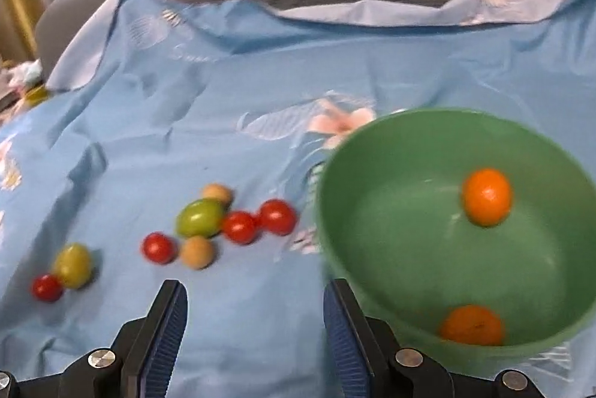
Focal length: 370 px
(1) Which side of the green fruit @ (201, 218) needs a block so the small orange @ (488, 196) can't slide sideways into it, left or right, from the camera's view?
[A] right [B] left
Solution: A
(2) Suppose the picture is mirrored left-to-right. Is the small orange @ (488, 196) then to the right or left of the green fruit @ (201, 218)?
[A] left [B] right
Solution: A
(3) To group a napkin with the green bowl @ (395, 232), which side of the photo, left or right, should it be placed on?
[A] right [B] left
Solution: A
